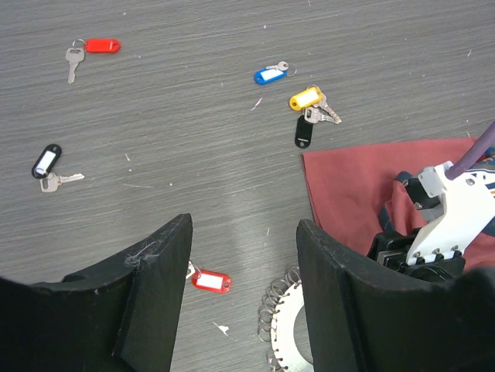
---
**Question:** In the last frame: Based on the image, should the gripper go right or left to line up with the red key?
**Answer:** Left.

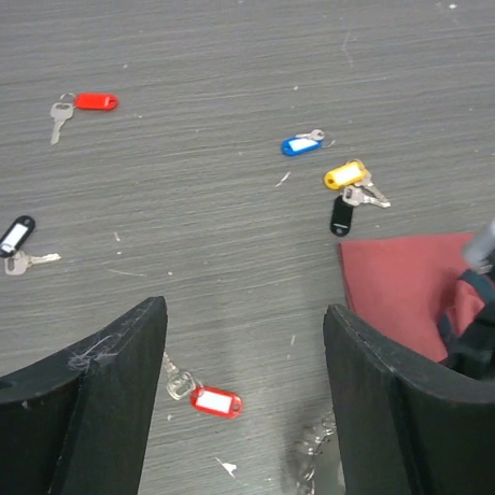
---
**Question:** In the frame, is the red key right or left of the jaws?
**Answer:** Left.

